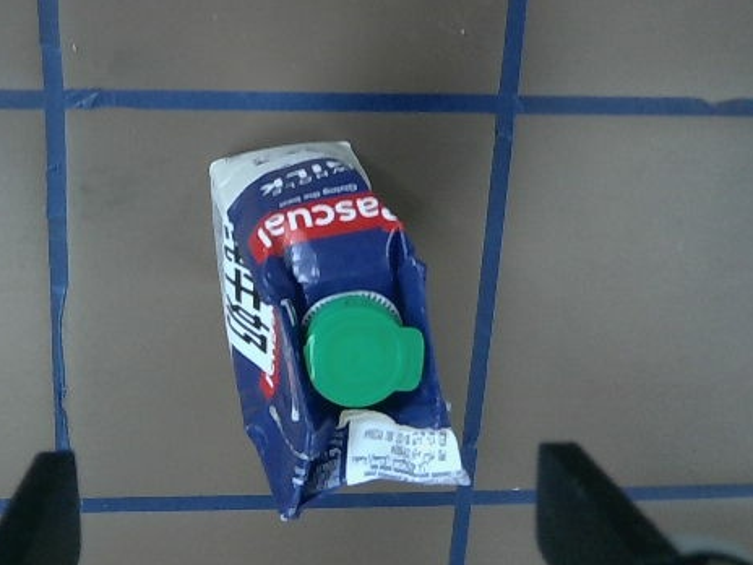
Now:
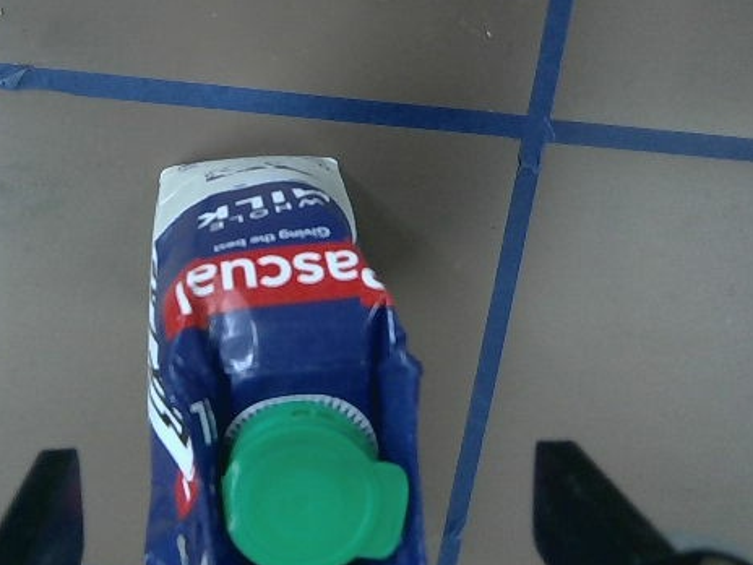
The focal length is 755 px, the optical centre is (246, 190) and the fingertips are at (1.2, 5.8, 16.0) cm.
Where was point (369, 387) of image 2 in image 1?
[393, 283]
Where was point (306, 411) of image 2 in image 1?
[354, 300]
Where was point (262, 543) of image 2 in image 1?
[333, 386]
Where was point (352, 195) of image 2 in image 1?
[366, 169]
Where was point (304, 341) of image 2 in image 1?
[348, 258]
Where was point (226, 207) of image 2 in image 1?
[280, 179]
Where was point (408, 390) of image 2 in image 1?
[418, 281]
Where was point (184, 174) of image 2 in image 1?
[232, 163]
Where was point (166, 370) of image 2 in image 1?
[260, 283]
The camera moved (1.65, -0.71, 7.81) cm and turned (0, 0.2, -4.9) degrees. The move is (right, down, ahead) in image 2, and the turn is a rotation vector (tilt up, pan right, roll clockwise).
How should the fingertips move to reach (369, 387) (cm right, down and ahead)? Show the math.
Match in image 1: (393, 283)
Lens distortion: small
With the camera's turn undone = (393, 283) rotated by (0, -0.2, 4.9) degrees = (382, 295)
Shift in y = 295 - 387 = -92 px
Pixels from centre = 295 - 190 = 105 px
Depth = (focal length * move down - pixels from centre * move ahead) / shift = (755 * (-0.71) - 105 * 7.81) / (-92) = (-536.05 - 820.05) / (-92) = -1356.1 / (-92) = 14.7 cm
Right of the camera = (x - centre x) * depth / focal length = (369 - 246) * 14.7 / 755 = 2.4 cm
Down from the camera = (y - centre y) * depth / focal length = (387 - 190) * 14.7 / 755 = 3.8 cm
From the fingertips = (right, down, depth) - fingertips = (2.4, 3.8, 14.7) - (1.2, 5.8, 16.0) = (1.2, -2.0, -1.3) cm
If I closed now, would that point be between the fingertips? no
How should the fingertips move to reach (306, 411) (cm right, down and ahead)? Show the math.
Match in image 1: (354, 300)
Lens distortion: small
With the camera's turn undone = (354, 300) rotated by (0, -0.2, 4.9) degrees = (342, 309)
Shift in y = 309 - 411 = -102 px
Pixels from centre = 309 - 190 = 119 px
Depth = (focal length * move down - pixels from centre * move ahead) / shift = (755 * (-0.71) - 119 * 7.81) / (-102) = (-536.05 - 929.39) / (-102) = -1465.44 / (-102) = 14.4 cm
Right of the camera = (x - centre x) * depth / focal length = (306 - 246) * 14.4 / 755 = 1.1 cm
Down from the camera = (y - centre y) * depth / focal length = (411 - 190) * 14.4 / 755 = 4.2 cm
From the fingertips = (right, down, depth) - fingertips = (1.1, 4.2, 14.4) - (1.2, 5.8, 16.0) = (-0.1, -1.6, -1.6) cm
If I closed now, would that point be between the fingertips? maybe
